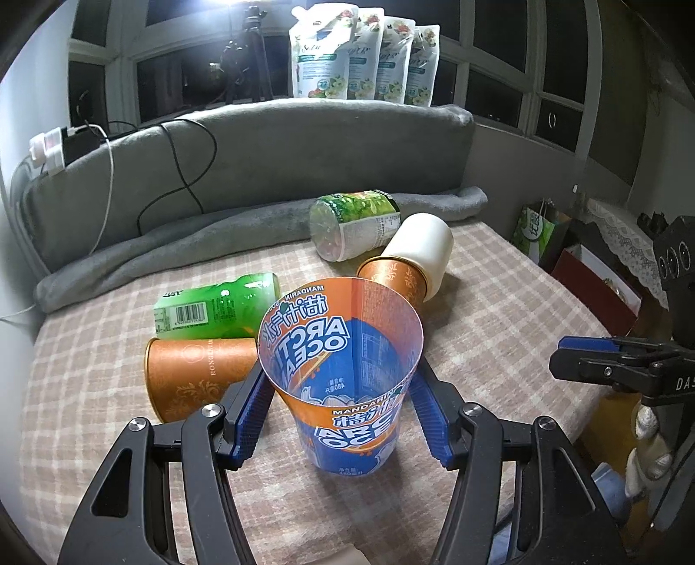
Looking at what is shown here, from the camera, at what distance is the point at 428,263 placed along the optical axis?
0.244m

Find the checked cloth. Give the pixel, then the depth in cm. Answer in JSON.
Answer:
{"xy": [499, 313], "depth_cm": 27.5}

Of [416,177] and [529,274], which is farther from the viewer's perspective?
[416,177]

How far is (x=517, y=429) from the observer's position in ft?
0.216

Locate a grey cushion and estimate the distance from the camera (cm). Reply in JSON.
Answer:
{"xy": [260, 152], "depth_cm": 31.4}

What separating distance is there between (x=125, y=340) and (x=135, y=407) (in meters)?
0.091

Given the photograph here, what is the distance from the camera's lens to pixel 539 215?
0.552 m

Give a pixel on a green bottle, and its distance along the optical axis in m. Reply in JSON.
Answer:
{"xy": [217, 310], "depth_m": 0.197}

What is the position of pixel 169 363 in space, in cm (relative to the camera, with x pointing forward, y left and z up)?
(14.5, 11.5, -5.0)

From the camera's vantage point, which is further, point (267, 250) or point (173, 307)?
point (267, 250)

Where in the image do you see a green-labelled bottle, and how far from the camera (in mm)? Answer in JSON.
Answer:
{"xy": [354, 224], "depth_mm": 288}

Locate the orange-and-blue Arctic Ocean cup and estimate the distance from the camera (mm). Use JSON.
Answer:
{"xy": [347, 378], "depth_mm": 147}

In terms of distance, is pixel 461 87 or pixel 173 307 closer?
pixel 173 307

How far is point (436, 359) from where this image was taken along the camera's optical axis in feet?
0.754

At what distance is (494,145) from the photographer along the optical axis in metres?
0.439

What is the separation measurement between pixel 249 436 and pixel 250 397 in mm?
14

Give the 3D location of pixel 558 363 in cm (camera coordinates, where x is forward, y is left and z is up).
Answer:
(10.7, -11.9, -4.1)

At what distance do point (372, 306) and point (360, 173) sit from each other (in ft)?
1.068

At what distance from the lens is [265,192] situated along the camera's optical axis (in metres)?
0.353

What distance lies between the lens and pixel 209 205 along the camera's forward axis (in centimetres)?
32.9

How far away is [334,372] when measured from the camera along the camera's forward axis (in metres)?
0.144

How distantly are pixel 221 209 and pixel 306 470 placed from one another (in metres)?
0.338
